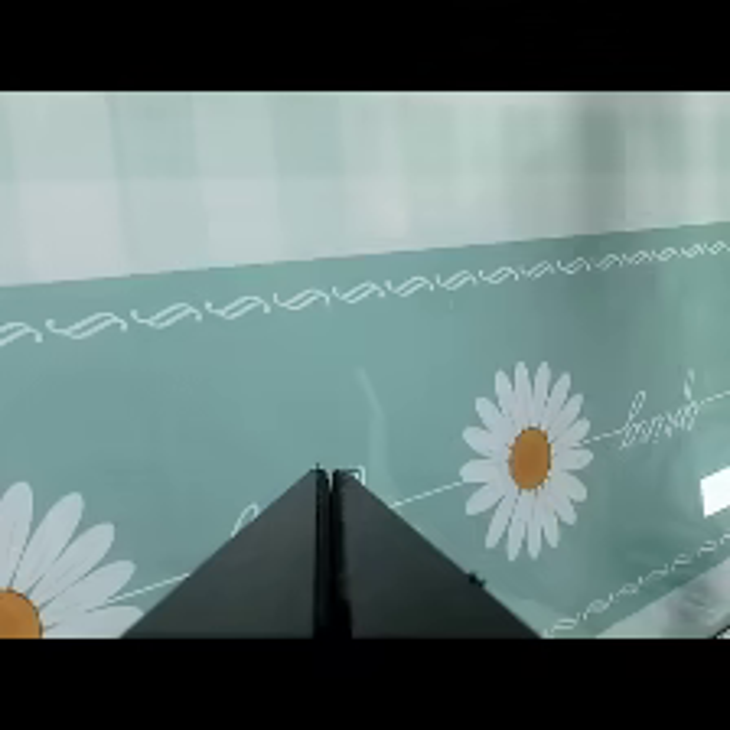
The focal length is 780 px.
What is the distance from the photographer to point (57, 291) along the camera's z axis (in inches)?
12.02

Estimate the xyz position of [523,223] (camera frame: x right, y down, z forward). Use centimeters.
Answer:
(10.8, -9.1, 46.2)

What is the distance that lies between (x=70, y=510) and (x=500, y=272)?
0.885 ft

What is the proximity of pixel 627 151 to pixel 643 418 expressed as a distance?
18.2cm

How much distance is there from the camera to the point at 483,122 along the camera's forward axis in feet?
1.443

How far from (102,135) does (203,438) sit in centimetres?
13.2

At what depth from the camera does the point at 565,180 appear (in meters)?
0.484

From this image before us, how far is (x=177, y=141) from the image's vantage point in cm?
33.2

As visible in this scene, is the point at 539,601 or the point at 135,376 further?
the point at 539,601

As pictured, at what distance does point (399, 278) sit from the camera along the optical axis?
407mm

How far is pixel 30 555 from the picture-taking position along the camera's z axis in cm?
30.2

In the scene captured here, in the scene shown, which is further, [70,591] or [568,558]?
[568,558]

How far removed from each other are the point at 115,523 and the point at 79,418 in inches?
1.81

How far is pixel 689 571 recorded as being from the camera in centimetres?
58.3

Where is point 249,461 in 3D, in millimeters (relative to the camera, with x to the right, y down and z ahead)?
(-42, 38, 358)

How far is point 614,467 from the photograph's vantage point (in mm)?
523

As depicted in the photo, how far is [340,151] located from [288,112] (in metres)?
0.033

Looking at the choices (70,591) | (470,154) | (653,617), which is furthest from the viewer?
(653,617)

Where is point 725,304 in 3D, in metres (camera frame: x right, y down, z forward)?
(0.295, -0.056, 0.601)

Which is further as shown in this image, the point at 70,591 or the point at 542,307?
the point at 542,307

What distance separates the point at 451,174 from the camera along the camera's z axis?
427mm

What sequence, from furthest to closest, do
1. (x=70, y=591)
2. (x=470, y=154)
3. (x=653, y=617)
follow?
(x=653, y=617), (x=470, y=154), (x=70, y=591)
